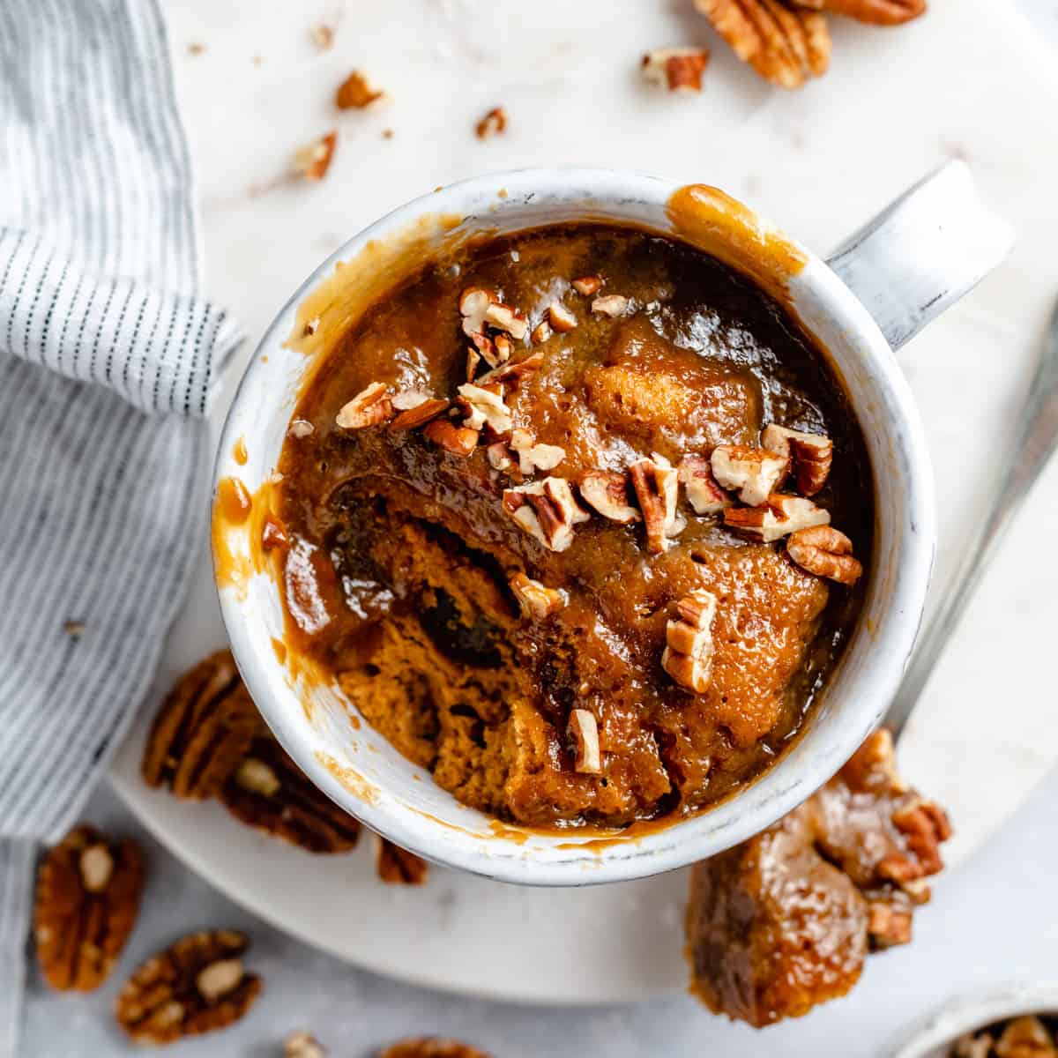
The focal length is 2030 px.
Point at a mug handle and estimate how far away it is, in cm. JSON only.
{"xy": [924, 252], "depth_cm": 27.7}
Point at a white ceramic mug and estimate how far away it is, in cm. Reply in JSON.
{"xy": [882, 404], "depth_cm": 27.8}
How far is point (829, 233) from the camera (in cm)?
33.6
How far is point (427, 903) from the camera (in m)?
0.35
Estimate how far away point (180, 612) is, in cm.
35.0
